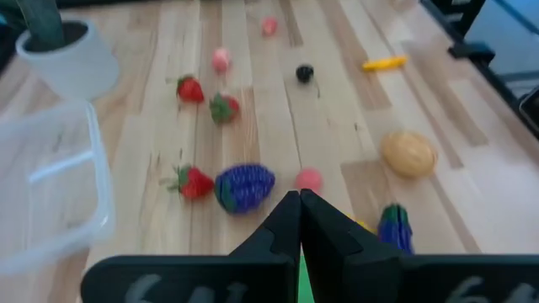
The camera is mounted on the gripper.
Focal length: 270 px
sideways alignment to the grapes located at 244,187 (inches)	1.4 left
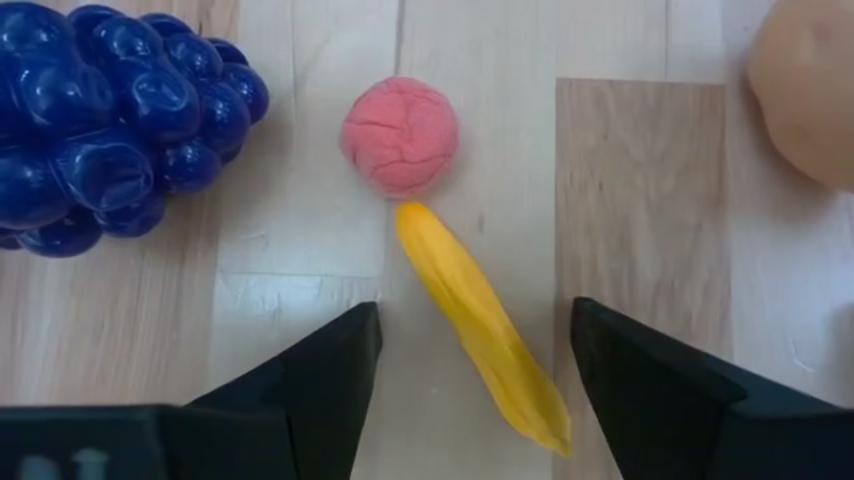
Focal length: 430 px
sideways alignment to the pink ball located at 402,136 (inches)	0.6 left
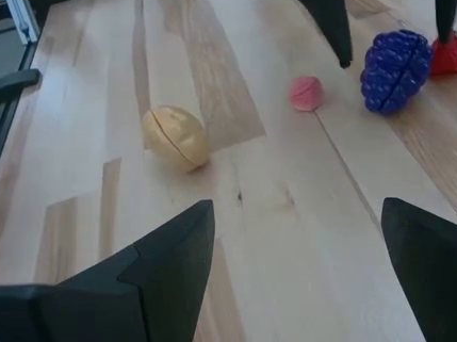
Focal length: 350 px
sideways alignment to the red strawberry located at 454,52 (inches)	5.4 right
